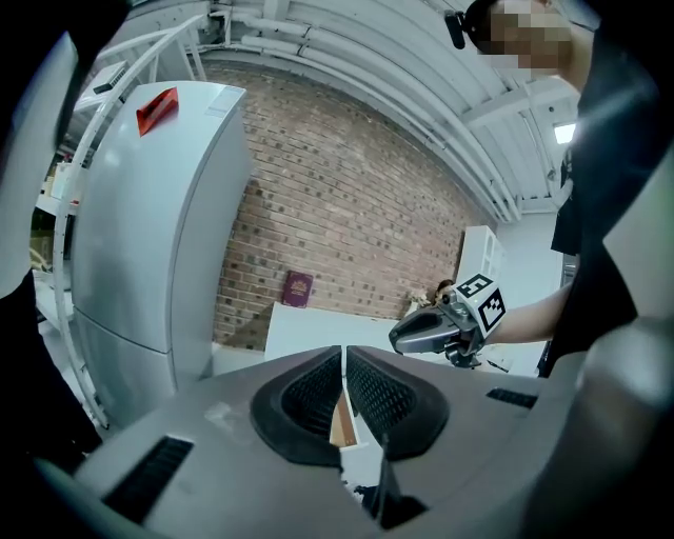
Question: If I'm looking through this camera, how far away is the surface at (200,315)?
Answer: approx. 584mm

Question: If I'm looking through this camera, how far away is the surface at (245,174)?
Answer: approx. 697mm

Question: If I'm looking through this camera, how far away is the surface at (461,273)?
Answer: approx. 1511mm

